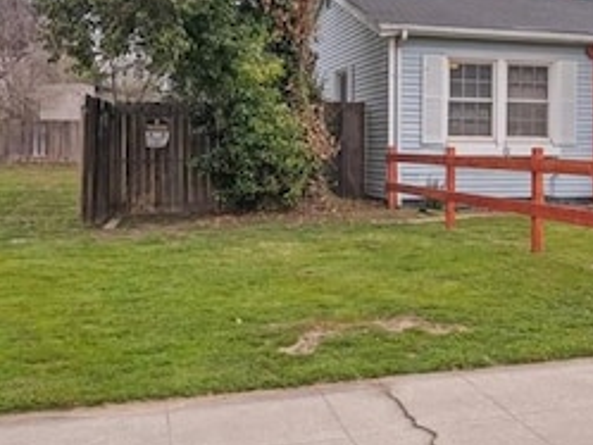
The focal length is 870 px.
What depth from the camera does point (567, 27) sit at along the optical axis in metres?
14.2

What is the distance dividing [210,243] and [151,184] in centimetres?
327

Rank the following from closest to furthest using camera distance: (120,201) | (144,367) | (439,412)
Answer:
(439,412), (144,367), (120,201)

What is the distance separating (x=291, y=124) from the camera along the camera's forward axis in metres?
12.5

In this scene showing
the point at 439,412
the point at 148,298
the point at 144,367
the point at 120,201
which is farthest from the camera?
the point at 120,201

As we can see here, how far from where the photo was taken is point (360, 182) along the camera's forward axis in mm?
14586

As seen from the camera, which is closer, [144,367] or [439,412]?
[439,412]

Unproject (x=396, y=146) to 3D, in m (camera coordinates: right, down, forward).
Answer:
(1.58, -1.21, 13.64)

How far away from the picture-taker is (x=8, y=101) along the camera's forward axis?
37.1 metres

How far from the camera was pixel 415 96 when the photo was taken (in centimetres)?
1362

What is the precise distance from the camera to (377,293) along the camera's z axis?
6786mm

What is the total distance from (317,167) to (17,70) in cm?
2758

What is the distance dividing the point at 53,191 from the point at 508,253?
12.1 metres

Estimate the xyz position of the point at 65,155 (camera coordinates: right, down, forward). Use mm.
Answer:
(-7803, -2384, 31299)

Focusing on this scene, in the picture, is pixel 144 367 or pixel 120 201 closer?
pixel 144 367

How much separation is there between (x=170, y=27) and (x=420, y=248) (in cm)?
472

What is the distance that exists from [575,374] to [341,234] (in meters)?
5.90

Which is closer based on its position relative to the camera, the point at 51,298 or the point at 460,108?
the point at 51,298

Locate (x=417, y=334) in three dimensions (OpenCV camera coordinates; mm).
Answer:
(779, 701, 5585)

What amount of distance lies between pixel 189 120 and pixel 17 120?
21.2 metres

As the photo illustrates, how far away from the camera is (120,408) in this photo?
14.8 ft

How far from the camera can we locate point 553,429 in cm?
394

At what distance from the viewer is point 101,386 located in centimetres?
476
